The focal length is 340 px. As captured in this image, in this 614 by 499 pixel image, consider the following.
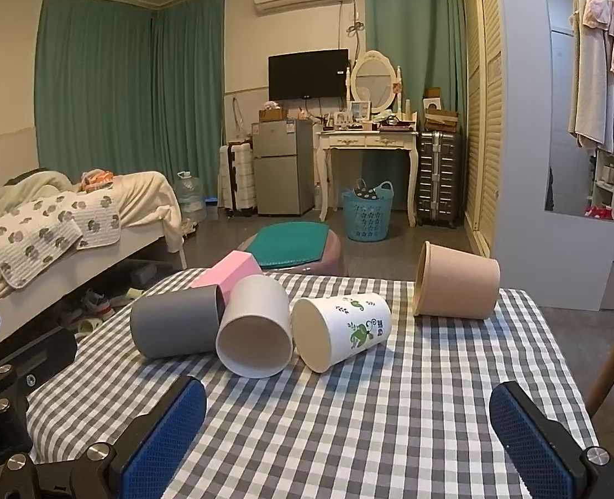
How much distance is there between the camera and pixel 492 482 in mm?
167

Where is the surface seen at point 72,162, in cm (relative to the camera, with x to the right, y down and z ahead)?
(-214.7, -82.6, 249.8)

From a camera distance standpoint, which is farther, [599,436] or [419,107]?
[419,107]

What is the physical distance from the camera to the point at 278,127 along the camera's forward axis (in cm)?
266.8

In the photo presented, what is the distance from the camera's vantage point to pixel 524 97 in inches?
40.18

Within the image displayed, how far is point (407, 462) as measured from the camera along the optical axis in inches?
7.88

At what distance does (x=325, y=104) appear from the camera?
2813 mm

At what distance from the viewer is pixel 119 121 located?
298.2 centimetres

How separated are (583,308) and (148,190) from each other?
221.8 cm

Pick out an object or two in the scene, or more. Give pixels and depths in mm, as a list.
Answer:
- pink faceted cup (231, 267): 437 mm
- white cup (256, 333): 296 mm
- grey cup (176, 325): 325 mm
- checked tablecloth (378, 452): 211 mm
- tan cup (458, 281): 337 mm

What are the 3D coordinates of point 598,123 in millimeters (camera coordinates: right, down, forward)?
(1060, -516, 864)

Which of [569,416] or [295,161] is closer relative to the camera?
[569,416]

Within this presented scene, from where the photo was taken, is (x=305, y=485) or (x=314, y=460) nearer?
(x=305, y=485)

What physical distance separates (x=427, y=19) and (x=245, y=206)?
2.28 meters

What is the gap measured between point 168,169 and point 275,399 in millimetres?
3892

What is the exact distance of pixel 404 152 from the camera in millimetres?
2531

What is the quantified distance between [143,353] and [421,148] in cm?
234.9

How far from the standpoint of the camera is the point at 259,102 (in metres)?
3.04
